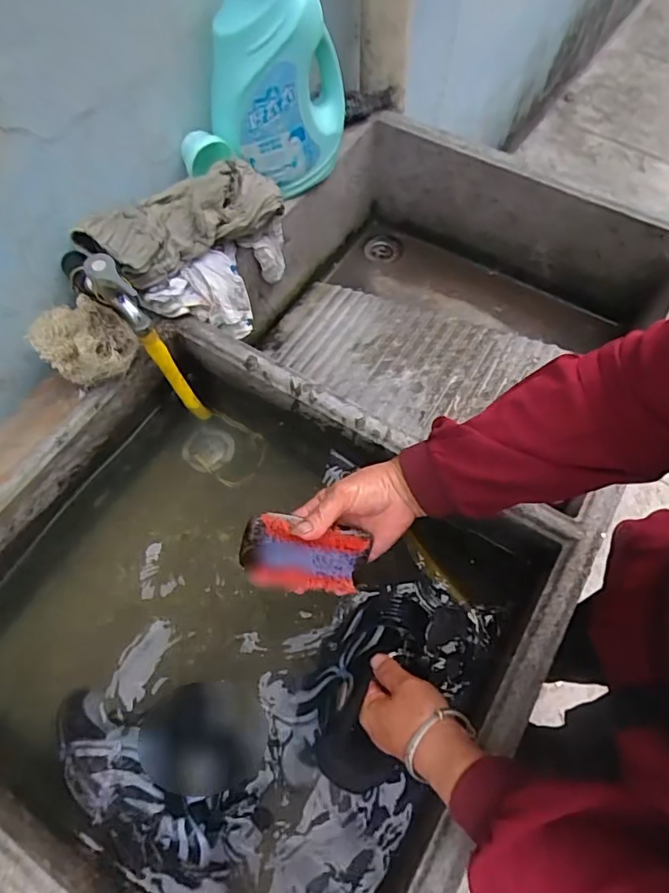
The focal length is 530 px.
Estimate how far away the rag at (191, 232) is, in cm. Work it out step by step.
Edges: (83, 249), (260, 174)
Actual span ≈ 22.3 cm
Span in pixels = √((260 - 83)² + (249 - 174)²) = 192 px
Distance = focal length · actual span / span in pixels = 530 · 22.3 / 192 = 61.6 cm
